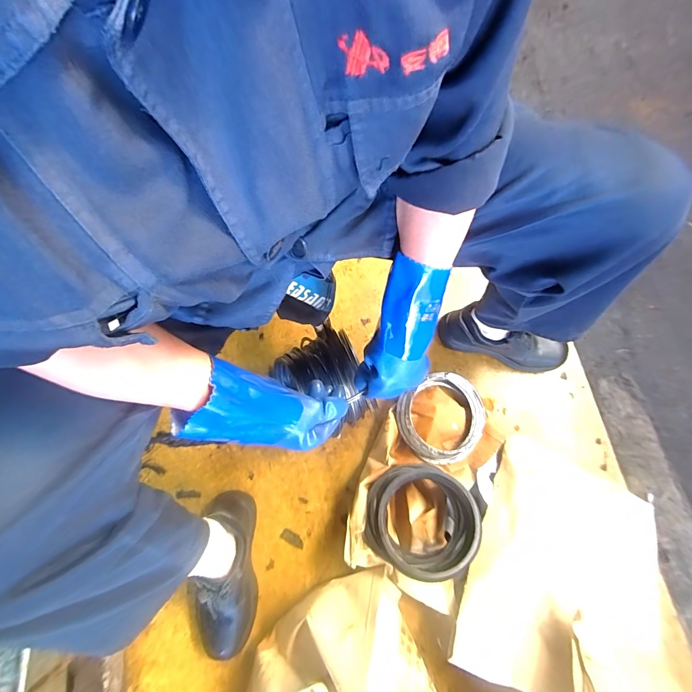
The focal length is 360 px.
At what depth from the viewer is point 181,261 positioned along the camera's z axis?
0.192 metres

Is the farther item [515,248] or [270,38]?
[515,248]

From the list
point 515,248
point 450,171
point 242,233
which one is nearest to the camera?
point 242,233

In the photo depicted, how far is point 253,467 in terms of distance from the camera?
2.387 feet

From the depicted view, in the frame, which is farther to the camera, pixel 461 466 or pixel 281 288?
pixel 461 466

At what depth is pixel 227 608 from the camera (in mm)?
622

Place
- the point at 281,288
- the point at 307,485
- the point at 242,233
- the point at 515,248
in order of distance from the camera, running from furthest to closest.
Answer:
the point at 307,485 → the point at 515,248 → the point at 281,288 → the point at 242,233

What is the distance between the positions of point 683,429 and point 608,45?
3.298 feet

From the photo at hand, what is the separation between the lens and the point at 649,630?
2.169 feet

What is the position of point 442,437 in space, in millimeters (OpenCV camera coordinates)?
(197, 188, 738)

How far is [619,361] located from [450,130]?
0.760m

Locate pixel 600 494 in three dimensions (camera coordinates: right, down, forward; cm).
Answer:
(48.6, 28.4, 68.9)

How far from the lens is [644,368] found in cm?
78.0

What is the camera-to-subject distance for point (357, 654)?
0.532m

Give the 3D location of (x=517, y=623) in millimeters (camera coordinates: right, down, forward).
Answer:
(293, 474, 615)

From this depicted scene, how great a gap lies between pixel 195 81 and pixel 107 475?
13.70 inches

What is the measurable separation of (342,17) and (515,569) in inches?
31.34

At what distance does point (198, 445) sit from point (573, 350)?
2.689 feet

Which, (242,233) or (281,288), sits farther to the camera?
(281,288)

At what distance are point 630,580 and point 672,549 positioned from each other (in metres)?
0.121

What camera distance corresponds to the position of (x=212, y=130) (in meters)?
0.179

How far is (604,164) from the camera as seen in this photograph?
0.324 metres

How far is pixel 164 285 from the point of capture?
19.0cm
